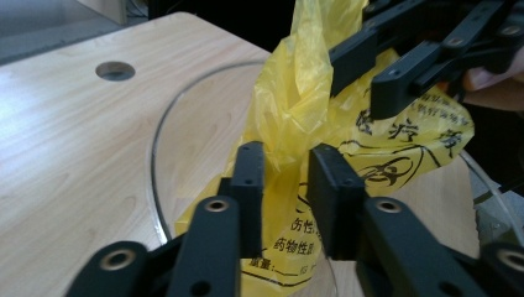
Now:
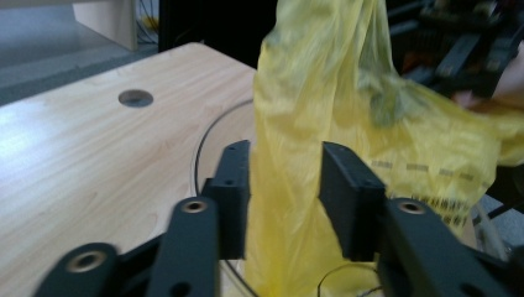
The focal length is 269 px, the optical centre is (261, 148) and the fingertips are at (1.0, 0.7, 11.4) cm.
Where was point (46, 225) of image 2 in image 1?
[9, 210]
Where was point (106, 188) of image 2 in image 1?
[79, 169]
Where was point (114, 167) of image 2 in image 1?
[89, 146]
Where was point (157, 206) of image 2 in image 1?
[136, 188]
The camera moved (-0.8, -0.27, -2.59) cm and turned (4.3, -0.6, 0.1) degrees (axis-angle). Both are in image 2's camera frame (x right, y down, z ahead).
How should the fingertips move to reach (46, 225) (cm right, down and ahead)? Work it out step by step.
In image 1: (9, 210)
Lens distortion: small
Corrected for the turn = (9, 210) rotated by (-4.3, 0.6, -0.1) degrees = (9, 231)
Parallax in x = 9 - 46 = -37 px
Pixels from centre = 9 - 261 = -252 px
Depth = (focal length * move right - pixels from centre * move ahead) / parallax = (269 * (-0.8) - (-252) * (-2.59)) / (-37) = (-215.2 - 652.68) / (-37) = -867.88 / (-37) = 23.5 cm
Right of the camera ~ -19.1 cm
Down from the camera ~ 6.8 cm
Offset = (right, down, depth) - fingertips = (-19.1, 6.8, 23.5) - (1.0, 0.7, 11.4) = (-20.1, 6.1, 12.1) cm
Would the fingertips close on that exact spot? no
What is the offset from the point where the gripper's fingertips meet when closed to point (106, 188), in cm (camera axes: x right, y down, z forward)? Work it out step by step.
In image 1: (79, 169)
Lens distortion: small
Corrected for the turn = (79, 169) rotated by (-4.3, 0.6, -0.1) degrees = (82, 190)
Parallax in x = 82 - 106 = -24 px
Pixels from centre = 82 - 261 = -179 px
Depth = (focal length * move right - pixels from centre * move ahead) / parallax = (269 * (-0.8) - (-179) * (-2.59)) / (-24) = (-215.2 - 463.61) / (-24) = -678.81 / (-24) = 28.3 cm
Right of the camera = (x - centre x) * depth / focal length = (106 - 261) * 28.3 / 269 = -16.3 cm
Down from the camera = (y - centre y) * depth / focal length = (188 - 148) * 28.3 / 269 = 4.2 cm
Offset = (right, down, depth) - fingertips = (-16.3, 4.2, 28.3) - (1.0, 0.7, 11.4) = (-17.3, 3.5, 16.9) cm
Would the fingertips close on that exact spot? no
